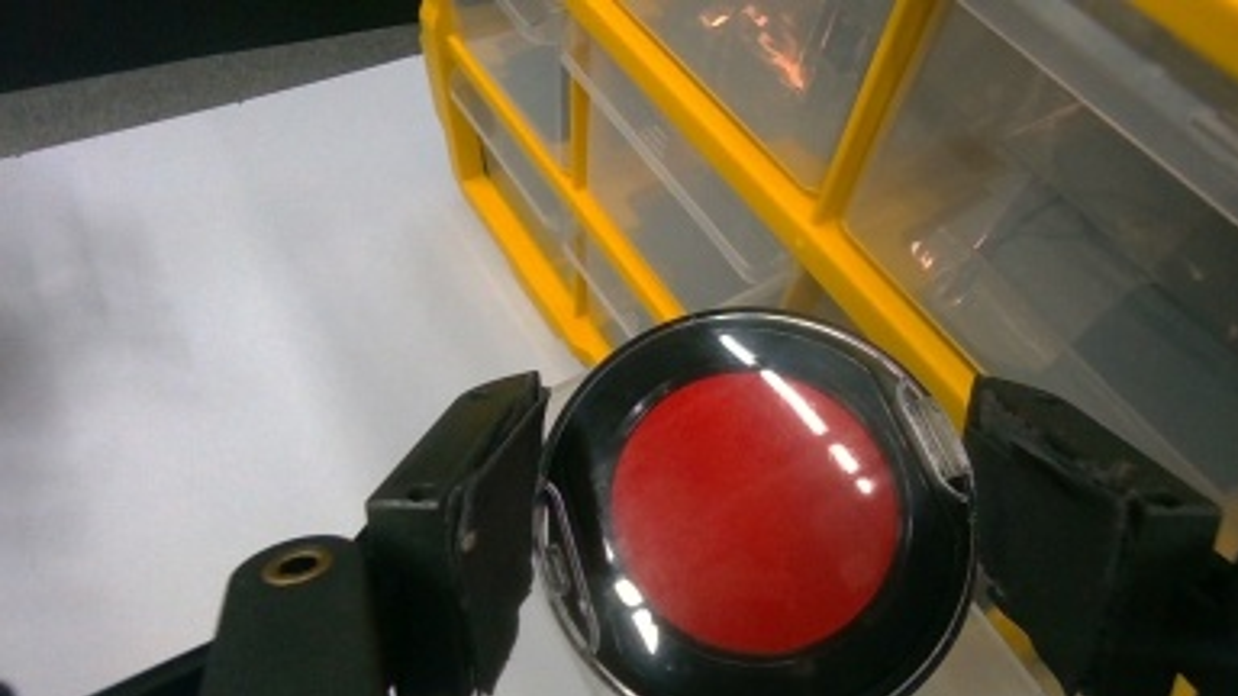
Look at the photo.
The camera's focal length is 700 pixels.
(1) check: width of the round red-centred disc at column 752, row 517 < 1.4 centimetres? Return a boolean.
Solution: False
